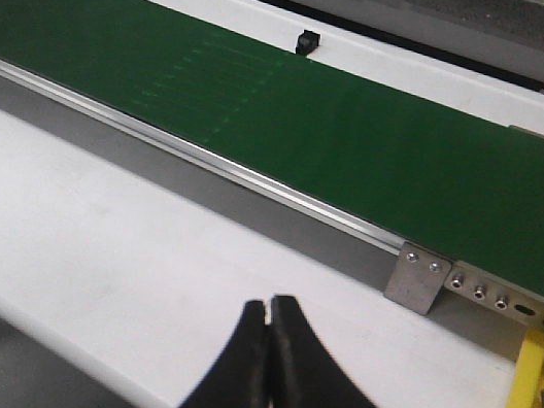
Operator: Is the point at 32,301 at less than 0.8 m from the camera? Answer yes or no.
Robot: yes
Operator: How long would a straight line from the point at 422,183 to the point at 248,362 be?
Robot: 0.311 m
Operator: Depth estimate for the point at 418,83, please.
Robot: 0.563 m
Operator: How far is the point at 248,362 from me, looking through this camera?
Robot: 0.085 m
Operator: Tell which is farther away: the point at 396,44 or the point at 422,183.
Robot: the point at 396,44
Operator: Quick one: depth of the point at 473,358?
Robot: 0.360 m
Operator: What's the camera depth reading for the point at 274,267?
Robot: 0.403 m
